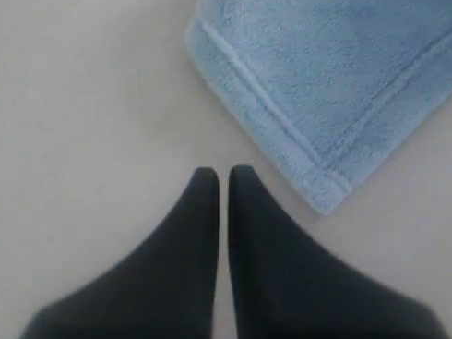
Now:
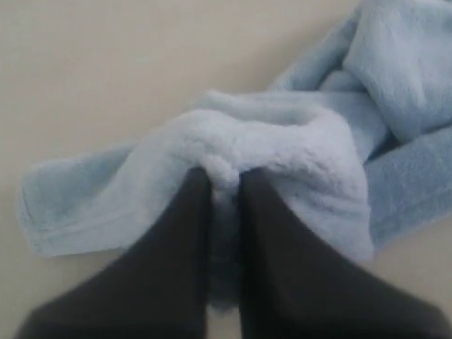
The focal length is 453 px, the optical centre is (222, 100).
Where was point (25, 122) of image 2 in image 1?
out of view
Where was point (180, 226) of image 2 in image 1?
on the gripper
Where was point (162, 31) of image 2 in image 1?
out of view
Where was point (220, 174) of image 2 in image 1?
moved
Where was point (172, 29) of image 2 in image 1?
out of view
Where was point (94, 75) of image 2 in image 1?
out of view
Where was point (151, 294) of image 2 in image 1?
on the gripper
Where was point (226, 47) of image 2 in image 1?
out of view
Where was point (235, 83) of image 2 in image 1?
out of view
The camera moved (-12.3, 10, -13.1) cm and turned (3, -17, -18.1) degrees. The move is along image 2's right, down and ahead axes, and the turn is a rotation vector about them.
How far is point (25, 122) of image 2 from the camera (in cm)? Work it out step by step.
Match in image 1: out of view, so can't triangulate
Depth ≈ 42.1 cm
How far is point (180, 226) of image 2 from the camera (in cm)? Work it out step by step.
Match in image 1: it moves with the camera, so can't triangulate
Depth ≈ 8.4 cm
